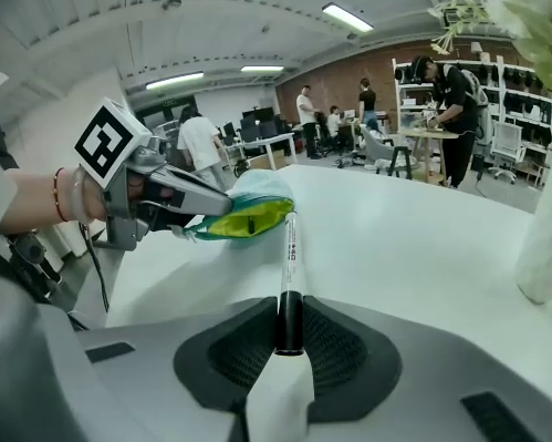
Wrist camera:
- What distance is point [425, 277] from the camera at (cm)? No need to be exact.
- 13 centimetres.
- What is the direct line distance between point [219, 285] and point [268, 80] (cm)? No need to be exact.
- 663 centimetres.
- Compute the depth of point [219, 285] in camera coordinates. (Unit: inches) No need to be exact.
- 8 inches.
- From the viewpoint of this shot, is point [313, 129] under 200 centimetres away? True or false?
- False.
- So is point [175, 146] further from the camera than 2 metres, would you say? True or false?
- True.
